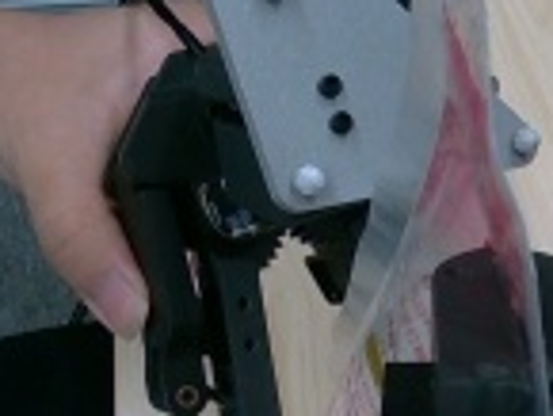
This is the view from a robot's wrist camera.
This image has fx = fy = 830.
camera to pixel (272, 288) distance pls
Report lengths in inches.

around 15.1in

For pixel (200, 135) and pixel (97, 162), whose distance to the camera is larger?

pixel (97, 162)

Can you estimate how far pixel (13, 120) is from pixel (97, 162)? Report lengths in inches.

around 1.4in

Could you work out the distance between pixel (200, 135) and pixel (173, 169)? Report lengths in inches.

around 0.5in

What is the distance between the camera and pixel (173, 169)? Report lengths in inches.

around 7.7in

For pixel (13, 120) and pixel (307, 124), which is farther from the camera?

pixel (13, 120)

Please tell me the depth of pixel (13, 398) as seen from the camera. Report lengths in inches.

around 18.3in

